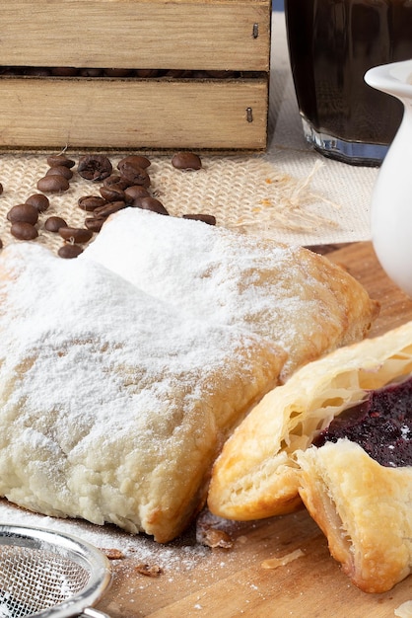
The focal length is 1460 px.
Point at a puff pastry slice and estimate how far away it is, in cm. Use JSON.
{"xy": [238, 282], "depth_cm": 48.0}
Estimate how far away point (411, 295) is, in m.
0.55
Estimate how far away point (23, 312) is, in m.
0.46
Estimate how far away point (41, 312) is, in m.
0.46
